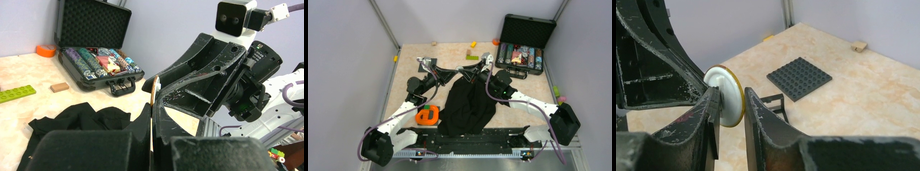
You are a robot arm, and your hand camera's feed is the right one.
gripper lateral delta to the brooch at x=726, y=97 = Left: 4 mm
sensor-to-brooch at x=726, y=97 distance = 140 mm
